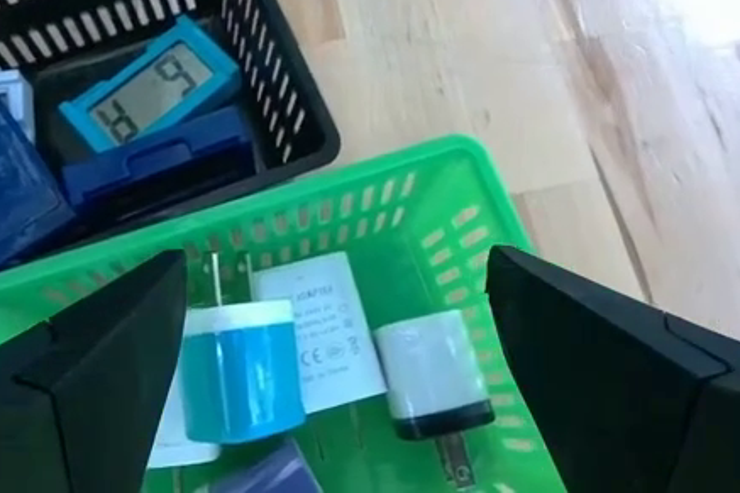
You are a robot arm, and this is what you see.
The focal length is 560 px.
Prompt: Horizontal and vertical move so the jaws point at the blue display?
A) 0.07 metres left, 0.01 metres up B) 0.07 metres right, 0.01 metres up
Response: A) 0.07 metres left, 0.01 metres up

Prompt: Exercise: find the lateral displacement from the fingertips to the white plug.
A) 0.03 metres right B) 0.03 metres left
Response: A) 0.03 metres right

Prompt: Wrist camera view: which way, up or down, to aim the gripper at the white plug?
A) up B) down
Response: B) down

Prompt: my fingertips and the teal-and-white cylinder: how far apart?
A) 0.10 metres B) 0.05 metres
Response: B) 0.05 metres

Prompt: how far forward must the claw go to be level with the blue display
A) 0.06 metres B) 0.21 metres C) 0.11 metres
Response: C) 0.11 metres

Prompt: Along the gripper's pointing direction, how far is the fingertip plane from the white plug?
A) 0.07 metres B) 0.04 metres
Response: B) 0.04 metres

